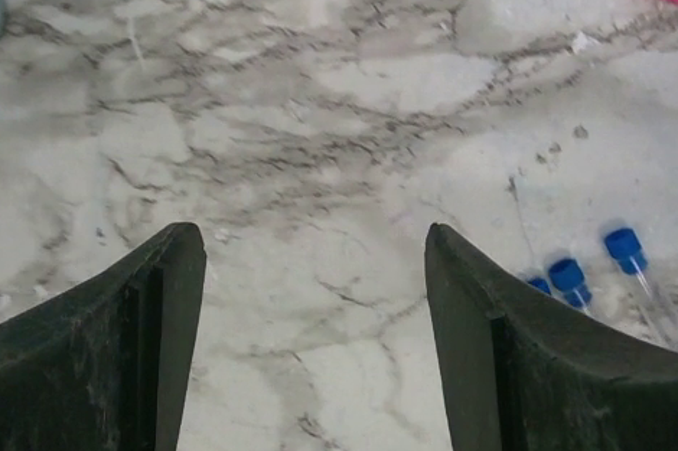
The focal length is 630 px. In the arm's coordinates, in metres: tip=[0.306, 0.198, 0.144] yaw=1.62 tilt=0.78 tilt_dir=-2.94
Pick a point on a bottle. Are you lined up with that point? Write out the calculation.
Bottle: at (621, 241)
Spot straight below the gripper: (368, 169)
Offset right in the image ≈ 0.104 m
Offset up in the image ≈ -0.027 m
Image right, in the arm's axes = (cos(yaw), sin(yaw)) = (cos(1.62), sin(1.62)) = (-0.049, 0.999)
Image up, in the arm's axes = (-sin(yaw), cos(yaw)) = (-0.999, -0.049)
Move = offset right × image right + offset up × image up = 0.104 × (-0.049, 0.999) + (-0.027) × (-0.999, -0.049) = (0.022, 0.105) m
New position = tip + move = (0.306, 0.198) + (0.022, 0.105) = (0.328, 0.303) m
Distance to move = √(0.022² + 0.105²) = 0.107 m
Lined up (within 0.02 m)? 0.107 ≥ 0.02, so no
